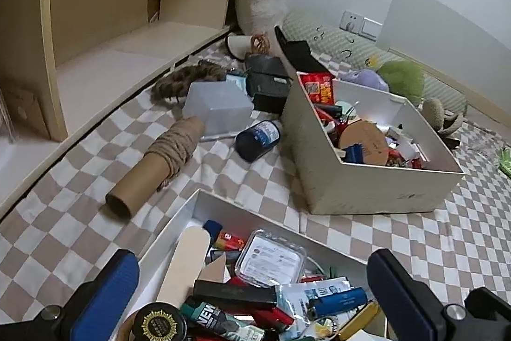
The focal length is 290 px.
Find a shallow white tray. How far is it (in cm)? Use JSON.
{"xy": [207, 202], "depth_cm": 34.7}
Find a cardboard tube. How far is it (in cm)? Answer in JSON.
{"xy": [156, 165], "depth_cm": 35.6}
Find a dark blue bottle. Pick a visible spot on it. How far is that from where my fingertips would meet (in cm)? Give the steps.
Where the fingertips would meet: pixel (250, 246), depth ≈ 13.1 cm
Dark blue bottle: pixel (258, 139), depth ≈ 45.8 cm
Forward = object depth - fingertip depth = 45.8 - 13.1 = 32.7 cm
Right of the fingertips ≈ 1.3 cm
Down from the fingertips ≈ -8.7 cm
Straight-line distance = √(forward² + right² + down²) = √(32.7² + 1.3² + (-8.7)²) = 33.9 cm
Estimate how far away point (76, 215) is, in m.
0.31
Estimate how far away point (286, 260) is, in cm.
32.2
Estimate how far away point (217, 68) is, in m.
0.56
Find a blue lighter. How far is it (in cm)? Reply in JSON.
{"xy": [339, 300], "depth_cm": 27.2}
